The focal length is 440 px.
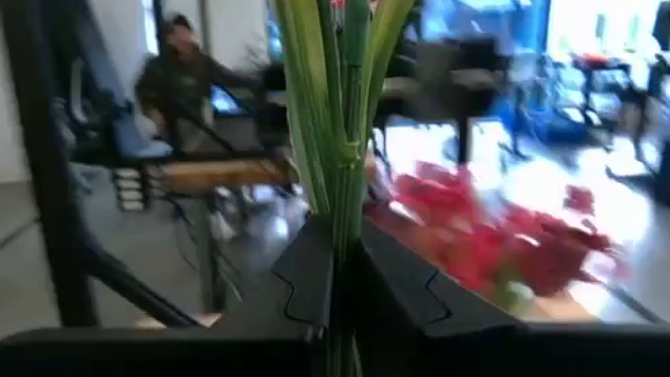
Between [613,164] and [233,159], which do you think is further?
[613,164]

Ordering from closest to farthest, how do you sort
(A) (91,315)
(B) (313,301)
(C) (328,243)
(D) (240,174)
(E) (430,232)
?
1. (B) (313,301)
2. (C) (328,243)
3. (E) (430,232)
4. (A) (91,315)
5. (D) (240,174)

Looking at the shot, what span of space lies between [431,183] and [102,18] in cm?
436.2

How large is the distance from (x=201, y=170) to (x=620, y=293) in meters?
2.079

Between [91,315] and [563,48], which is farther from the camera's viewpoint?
[563,48]

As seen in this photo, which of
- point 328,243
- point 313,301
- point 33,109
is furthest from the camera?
point 33,109

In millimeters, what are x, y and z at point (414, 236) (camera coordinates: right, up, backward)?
(48, -29, -274)

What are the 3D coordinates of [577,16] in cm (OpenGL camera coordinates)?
(252.4, 179.4, -464.3)

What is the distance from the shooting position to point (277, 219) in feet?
9.025

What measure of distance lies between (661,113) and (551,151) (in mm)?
900

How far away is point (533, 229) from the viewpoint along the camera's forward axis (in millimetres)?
265

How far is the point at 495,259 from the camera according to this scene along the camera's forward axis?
0.257 meters

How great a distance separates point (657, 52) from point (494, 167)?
4.693 ft

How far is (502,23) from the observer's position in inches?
184.99

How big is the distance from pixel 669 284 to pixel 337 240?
2.816 metres

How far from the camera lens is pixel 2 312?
2072 mm

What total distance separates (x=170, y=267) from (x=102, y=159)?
92.1 centimetres

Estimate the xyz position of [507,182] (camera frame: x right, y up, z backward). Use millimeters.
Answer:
(1377, 53, -3621)

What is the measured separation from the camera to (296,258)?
0.263 feet

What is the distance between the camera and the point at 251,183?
1564 mm

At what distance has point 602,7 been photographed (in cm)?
459.7

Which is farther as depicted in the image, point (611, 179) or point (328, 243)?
point (611, 179)

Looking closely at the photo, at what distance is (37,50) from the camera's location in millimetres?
425
